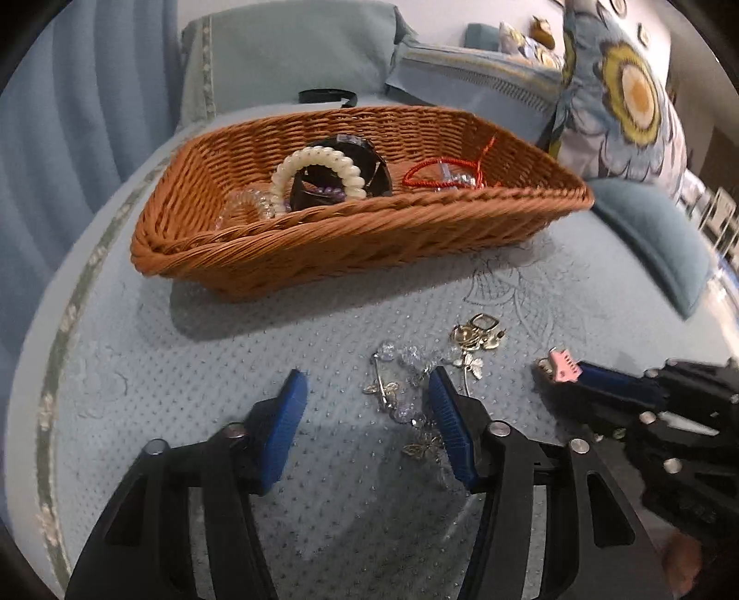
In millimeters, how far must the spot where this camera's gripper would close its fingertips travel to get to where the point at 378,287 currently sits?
54

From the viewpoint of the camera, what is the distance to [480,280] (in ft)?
0.550

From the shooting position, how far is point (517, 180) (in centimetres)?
20.9

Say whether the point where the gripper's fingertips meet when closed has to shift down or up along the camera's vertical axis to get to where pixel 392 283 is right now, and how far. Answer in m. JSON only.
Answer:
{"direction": "up", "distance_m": 0.047}

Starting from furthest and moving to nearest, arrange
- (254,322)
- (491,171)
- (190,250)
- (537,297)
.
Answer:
(491,171)
(537,297)
(254,322)
(190,250)

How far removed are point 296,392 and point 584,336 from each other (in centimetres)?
16.9

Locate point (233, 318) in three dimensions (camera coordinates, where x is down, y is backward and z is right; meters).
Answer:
(0.007, -0.142, -0.073)

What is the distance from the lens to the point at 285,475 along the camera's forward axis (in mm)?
94

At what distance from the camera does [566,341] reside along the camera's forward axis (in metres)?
0.139

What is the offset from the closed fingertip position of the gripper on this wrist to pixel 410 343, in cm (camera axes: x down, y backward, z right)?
(-1.6, -0.6, 2.0)

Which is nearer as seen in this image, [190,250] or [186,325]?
[190,250]

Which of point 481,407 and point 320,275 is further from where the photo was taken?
point 320,275

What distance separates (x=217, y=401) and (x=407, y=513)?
9.5 cm

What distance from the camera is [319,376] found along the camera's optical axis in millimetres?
124

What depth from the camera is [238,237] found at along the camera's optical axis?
94mm

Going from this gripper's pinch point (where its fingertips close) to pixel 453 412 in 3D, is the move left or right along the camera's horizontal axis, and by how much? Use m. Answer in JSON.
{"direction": "right", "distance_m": 0.029}

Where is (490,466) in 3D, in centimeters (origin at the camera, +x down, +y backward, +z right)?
(4.4, -6.4, 3.3)

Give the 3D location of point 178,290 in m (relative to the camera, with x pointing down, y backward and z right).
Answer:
(-0.010, -0.154, -0.123)

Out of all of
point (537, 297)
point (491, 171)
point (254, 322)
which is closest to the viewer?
point (254, 322)

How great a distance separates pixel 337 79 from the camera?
2.450ft

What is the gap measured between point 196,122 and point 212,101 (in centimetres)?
9.4

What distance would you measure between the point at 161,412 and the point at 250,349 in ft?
0.193

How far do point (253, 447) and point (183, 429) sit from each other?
0.062 metres

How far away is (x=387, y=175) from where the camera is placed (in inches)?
6.50

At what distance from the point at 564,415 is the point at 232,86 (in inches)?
43.61

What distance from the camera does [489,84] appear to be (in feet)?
1.391

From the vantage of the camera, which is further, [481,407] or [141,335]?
[141,335]
